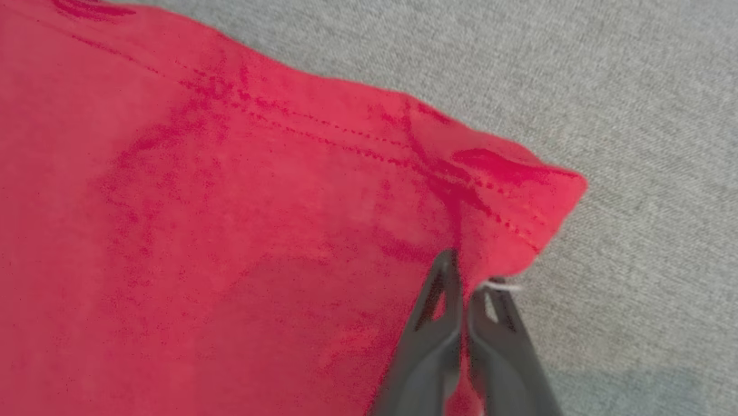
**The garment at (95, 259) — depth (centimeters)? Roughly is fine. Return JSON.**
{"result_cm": 13}

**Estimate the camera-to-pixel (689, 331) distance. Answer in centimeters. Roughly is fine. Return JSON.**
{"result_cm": 12}

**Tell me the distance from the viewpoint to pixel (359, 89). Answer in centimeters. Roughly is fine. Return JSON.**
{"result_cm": 13}

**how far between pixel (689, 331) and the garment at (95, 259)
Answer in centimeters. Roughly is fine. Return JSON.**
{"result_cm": 18}

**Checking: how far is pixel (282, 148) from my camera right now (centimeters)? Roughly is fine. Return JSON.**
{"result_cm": 14}

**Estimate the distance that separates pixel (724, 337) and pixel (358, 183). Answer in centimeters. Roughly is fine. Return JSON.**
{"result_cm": 12}

